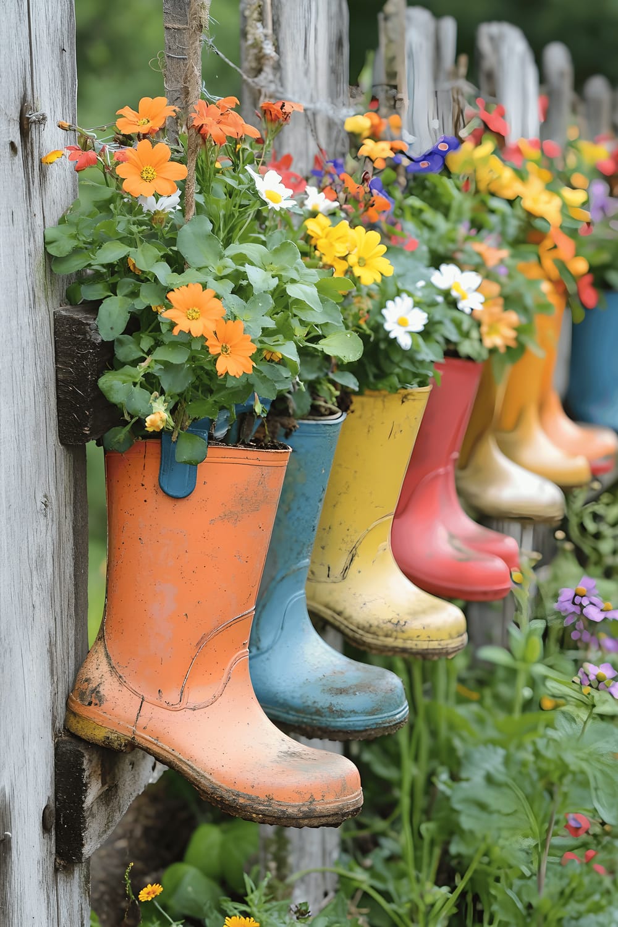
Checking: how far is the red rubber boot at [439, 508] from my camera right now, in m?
About 1.55m from the camera.
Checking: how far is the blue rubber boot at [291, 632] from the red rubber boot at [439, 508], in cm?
Somewhere around 29cm.
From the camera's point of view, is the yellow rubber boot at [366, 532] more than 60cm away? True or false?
True
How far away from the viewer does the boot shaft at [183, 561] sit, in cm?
Somewhere near 117cm.
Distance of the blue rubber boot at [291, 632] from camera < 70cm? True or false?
False
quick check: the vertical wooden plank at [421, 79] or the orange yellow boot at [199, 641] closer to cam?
Closer: the orange yellow boot
